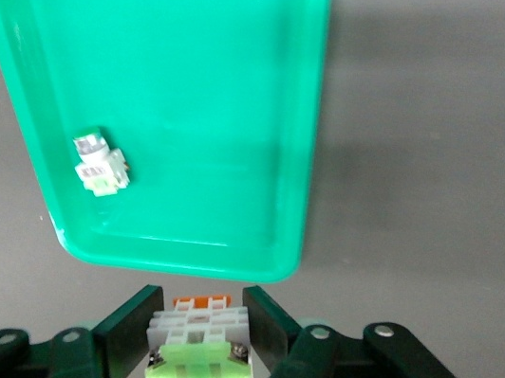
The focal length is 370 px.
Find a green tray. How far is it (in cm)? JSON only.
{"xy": [206, 86], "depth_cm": 31.8}
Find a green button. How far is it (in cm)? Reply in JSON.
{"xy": [197, 350], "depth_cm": 12.1}
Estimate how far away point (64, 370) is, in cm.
9.3
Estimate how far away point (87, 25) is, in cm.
30.6
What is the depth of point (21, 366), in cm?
10.0
